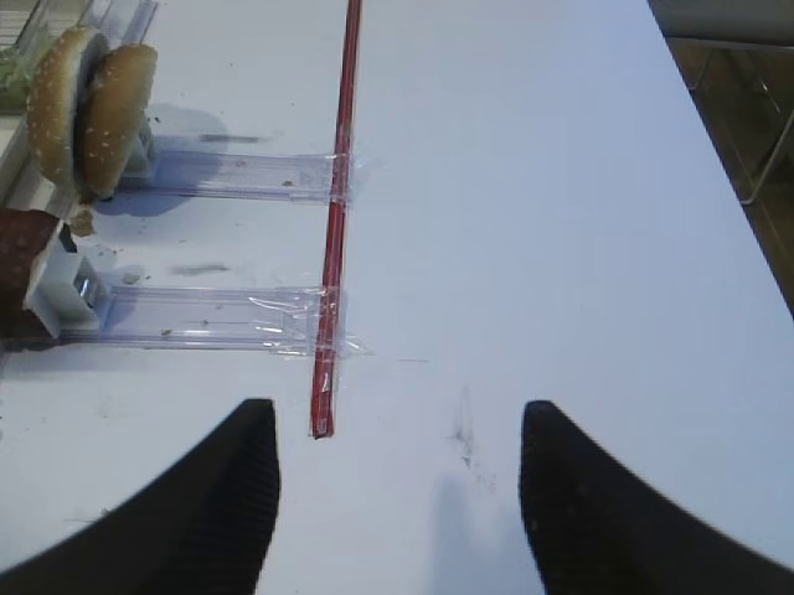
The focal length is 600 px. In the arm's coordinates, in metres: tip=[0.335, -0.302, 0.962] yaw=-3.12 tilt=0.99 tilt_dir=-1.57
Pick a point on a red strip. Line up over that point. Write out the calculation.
Red strip: pixel (334, 234)
Spot straight below the gripper: (382, 585)
Error right in the picture: about -0.032 m
Error up in the picture: about 0.193 m
Picture right, in the arm's axes = (cos(yaw), sin(yaw)) = (cos(-3.12), sin(-3.12)) = (-1.000, -0.022)
Picture up, in the arm's axes = (-sin(yaw), cos(yaw)) = (0.022, -1.000)
Move = error right * picture right + error up * picture up = -0.032 * (-1.000, -0.022) + 0.193 * (0.022, -1.000) = (0.036, -0.192) m
New position = tip + move = (0.335, -0.302) + (0.036, -0.192) = (0.371, -0.494) m
Distance to move = sqrt(0.036^2 + (-0.192)^2) = 0.195 m
Lined up before the move (within 0.02 m)? 0.195 >= 0.02, so no
